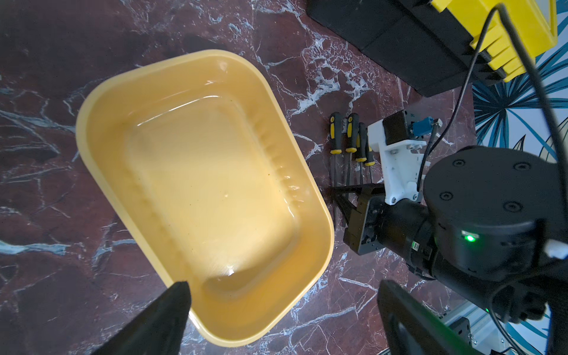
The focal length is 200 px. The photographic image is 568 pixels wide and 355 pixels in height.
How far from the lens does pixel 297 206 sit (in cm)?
27.5

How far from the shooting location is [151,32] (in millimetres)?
220

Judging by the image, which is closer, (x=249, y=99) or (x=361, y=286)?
(x=249, y=99)

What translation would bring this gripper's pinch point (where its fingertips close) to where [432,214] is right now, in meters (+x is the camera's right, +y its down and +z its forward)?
(0.098, -0.027, 0.035)

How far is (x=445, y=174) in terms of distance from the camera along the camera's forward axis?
133mm

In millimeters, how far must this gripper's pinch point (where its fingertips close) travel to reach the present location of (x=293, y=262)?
167

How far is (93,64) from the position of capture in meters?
0.197

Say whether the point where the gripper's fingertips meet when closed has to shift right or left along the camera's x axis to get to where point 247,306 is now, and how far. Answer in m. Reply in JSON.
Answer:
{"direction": "left", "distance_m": 0.041}

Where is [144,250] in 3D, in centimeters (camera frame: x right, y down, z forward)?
(-10.7, 5.3, 15.3)

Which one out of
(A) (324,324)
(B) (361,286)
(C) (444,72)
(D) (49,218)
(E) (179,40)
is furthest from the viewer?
(C) (444,72)

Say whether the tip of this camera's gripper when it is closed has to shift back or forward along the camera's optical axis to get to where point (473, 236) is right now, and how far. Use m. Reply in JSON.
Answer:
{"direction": "forward", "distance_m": 0.018}

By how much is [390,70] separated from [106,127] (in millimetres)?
455

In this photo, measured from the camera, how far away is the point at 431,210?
0.128 meters

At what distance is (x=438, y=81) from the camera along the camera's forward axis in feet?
1.284

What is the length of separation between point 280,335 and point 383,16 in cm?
44.6

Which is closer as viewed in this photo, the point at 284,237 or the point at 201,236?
the point at 201,236

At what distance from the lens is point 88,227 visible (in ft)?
0.619

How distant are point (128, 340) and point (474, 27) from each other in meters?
0.433

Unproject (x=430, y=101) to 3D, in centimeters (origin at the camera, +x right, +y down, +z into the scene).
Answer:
(34.4, -16.4, 46.4)

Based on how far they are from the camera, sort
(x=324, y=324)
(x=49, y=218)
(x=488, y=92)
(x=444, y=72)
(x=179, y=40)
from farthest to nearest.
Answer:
(x=488, y=92) > (x=444, y=72) > (x=324, y=324) > (x=179, y=40) > (x=49, y=218)

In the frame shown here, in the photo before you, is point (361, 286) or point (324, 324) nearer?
point (324, 324)

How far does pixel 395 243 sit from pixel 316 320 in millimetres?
173

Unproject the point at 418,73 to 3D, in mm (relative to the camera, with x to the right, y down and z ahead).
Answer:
(262, -186, 385)

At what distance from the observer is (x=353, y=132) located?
0.327 metres

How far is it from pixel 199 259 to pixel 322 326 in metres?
0.209

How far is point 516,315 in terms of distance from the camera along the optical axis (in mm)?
141

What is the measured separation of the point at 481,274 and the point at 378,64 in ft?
1.227
